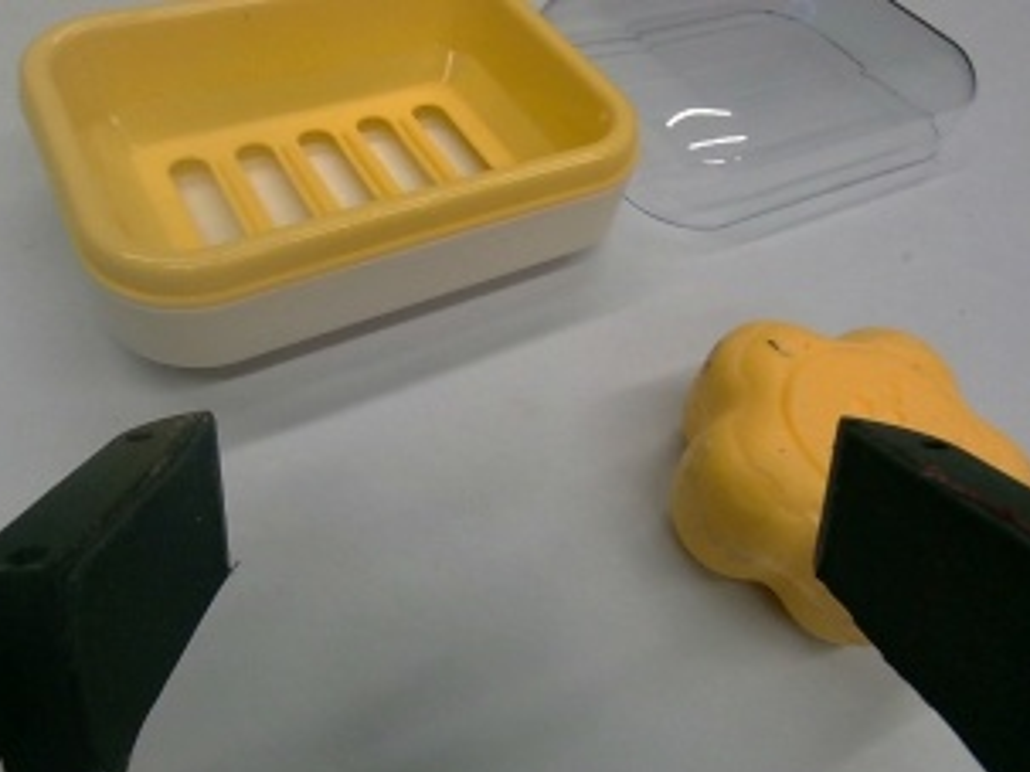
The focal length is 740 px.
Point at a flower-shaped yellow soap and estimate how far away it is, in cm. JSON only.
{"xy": [786, 379], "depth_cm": 13.7}
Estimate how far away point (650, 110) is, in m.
0.24
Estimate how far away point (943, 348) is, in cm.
19.5
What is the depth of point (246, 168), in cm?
19.6
